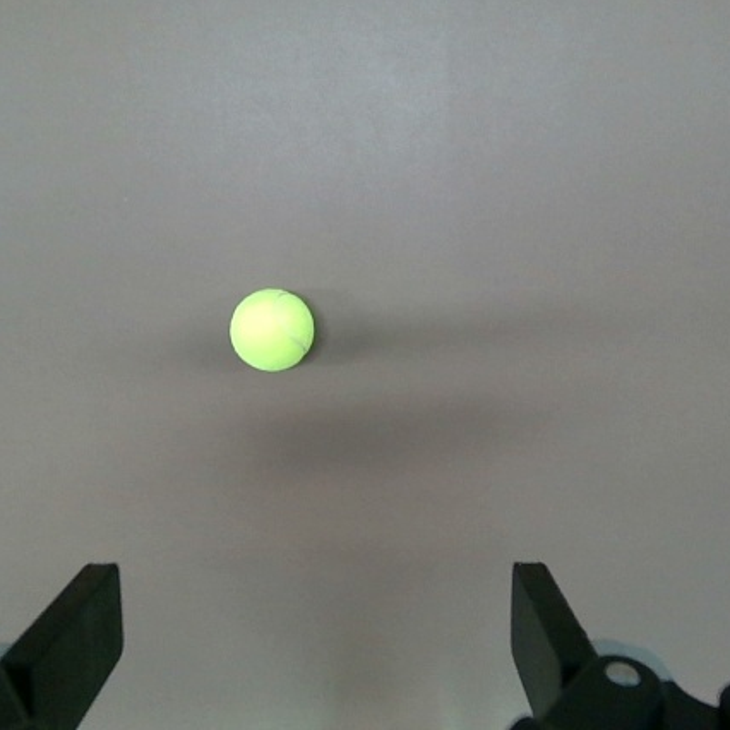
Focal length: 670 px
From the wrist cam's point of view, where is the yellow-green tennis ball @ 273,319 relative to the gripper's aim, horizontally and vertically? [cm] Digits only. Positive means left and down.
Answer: (5.6, -3.7)
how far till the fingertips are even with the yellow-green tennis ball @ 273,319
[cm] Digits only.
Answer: 34.6
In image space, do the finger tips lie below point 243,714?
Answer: no
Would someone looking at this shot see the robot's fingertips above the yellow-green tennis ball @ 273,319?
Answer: no
